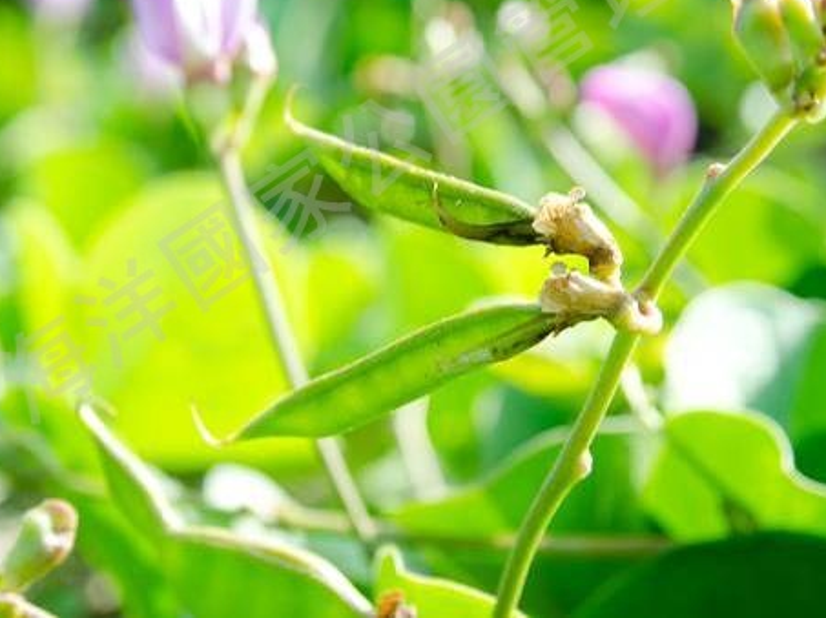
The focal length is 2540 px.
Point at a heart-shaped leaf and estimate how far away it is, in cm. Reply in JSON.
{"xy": [805, 376], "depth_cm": 45.1}
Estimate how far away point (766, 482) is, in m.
0.410
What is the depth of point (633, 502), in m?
0.445
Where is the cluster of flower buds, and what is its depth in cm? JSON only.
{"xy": [795, 37], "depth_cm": 32.0}
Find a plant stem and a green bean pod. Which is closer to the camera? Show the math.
Plant stem: pixel (285, 332), depth ≈ 41.2 cm
Green bean pod: pixel (405, 372), depth ≈ 33.3 cm
Comparison: 33.3 < 41.2
Answer: green bean pod
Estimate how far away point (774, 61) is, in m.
0.321
